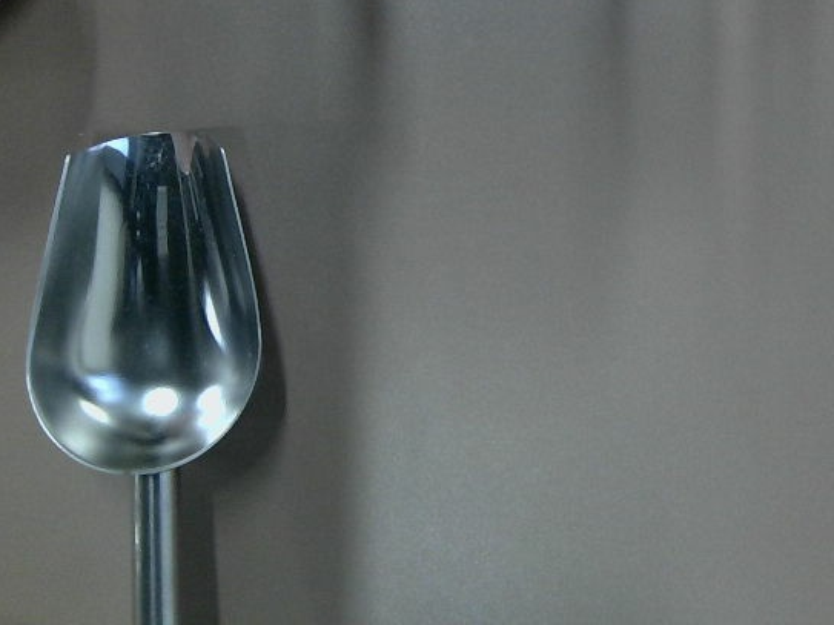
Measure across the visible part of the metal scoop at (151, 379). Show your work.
Physical span: about 9.2 cm
Endpoints: (28, 379), (254, 379)
Span in pixels = 254 - 28 = 226 px
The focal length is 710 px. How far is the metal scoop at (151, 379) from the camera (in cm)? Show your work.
Distance from the camera = focal length * physical span / span in pixels = 710 * 9.2 / 226 = 28.9 cm
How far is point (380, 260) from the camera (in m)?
0.330
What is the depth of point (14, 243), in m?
0.331
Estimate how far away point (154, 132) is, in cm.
32.0
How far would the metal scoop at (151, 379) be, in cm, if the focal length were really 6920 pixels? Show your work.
Distance from the camera = focal length * physical span / span in pixels = 6920 * 9.2 / 226 = 281.7 cm
